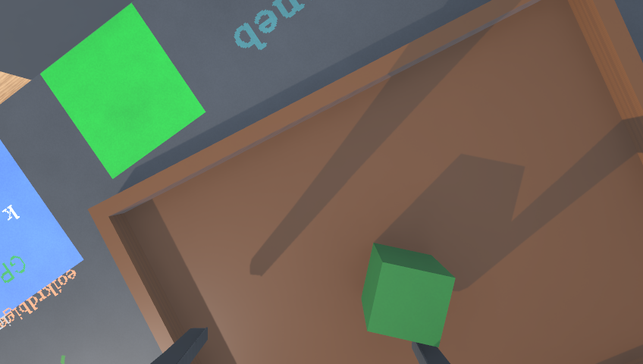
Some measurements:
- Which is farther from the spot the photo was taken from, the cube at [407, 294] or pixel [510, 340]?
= pixel [510, 340]
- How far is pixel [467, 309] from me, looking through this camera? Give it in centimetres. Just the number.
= 14.1
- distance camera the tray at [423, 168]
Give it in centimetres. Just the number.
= 13.8
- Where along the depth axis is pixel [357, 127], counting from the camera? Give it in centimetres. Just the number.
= 13.9
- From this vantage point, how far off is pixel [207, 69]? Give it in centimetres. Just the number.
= 14.4
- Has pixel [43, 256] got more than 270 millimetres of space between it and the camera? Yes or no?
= No.
